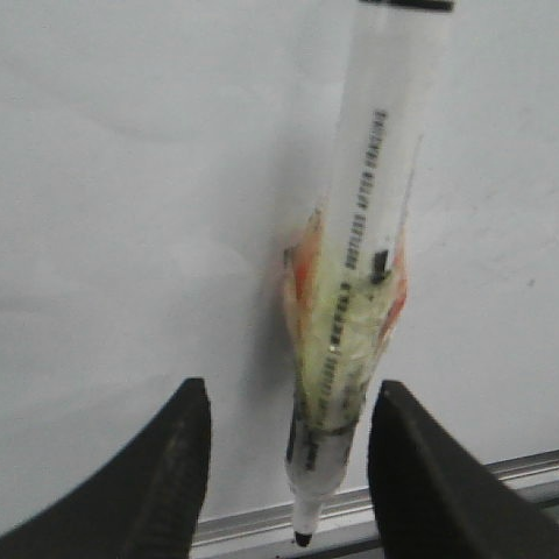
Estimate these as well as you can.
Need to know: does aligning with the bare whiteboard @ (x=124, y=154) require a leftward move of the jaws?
Yes
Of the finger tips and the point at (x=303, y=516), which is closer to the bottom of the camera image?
The point at (x=303, y=516).
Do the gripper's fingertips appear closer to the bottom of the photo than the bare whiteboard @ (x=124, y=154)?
Yes.
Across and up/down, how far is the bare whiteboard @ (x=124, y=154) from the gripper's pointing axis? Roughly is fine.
Left: 0.03 m, up: 0.05 m.
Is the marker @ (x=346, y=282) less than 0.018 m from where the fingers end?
No
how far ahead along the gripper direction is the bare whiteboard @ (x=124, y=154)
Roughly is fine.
Roughly 0.02 m.
